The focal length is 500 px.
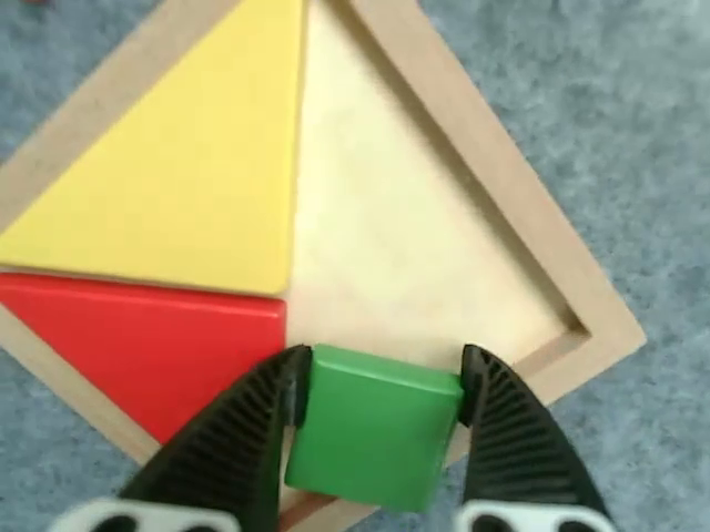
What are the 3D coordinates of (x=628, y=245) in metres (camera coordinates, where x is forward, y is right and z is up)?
(0.117, 0.061, 0.005)

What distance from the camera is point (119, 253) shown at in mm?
108

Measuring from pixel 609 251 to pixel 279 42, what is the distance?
3.40 inches

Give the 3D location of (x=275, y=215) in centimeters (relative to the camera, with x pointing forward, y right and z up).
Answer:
(10.5, -1.9, 1.1)

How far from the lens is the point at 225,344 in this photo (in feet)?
0.380

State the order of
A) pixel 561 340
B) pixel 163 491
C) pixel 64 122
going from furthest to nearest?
1. pixel 561 340
2. pixel 64 122
3. pixel 163 491

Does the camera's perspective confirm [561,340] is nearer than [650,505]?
Yes

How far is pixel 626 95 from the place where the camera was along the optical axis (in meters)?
0.107

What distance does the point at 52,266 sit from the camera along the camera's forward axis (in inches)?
4.29

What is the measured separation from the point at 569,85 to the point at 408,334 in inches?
2.59

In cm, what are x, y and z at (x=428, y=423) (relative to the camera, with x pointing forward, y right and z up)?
(10.8, 1.3, -3.4)

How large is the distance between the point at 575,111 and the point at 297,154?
2.37 inches

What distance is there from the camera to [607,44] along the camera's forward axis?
0.104 metres

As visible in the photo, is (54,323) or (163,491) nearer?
(163,491)

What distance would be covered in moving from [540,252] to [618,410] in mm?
54

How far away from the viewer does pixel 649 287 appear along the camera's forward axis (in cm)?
12.1

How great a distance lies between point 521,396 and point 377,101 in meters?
0.067

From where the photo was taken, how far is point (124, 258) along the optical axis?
0.108 metres

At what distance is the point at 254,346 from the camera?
0.379ft

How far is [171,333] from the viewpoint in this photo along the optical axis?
115mm

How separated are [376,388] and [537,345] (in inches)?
1.71

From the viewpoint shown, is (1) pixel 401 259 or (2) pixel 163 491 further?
(1) pixel 401 259

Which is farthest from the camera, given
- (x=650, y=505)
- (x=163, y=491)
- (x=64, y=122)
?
(x=650, y=505)
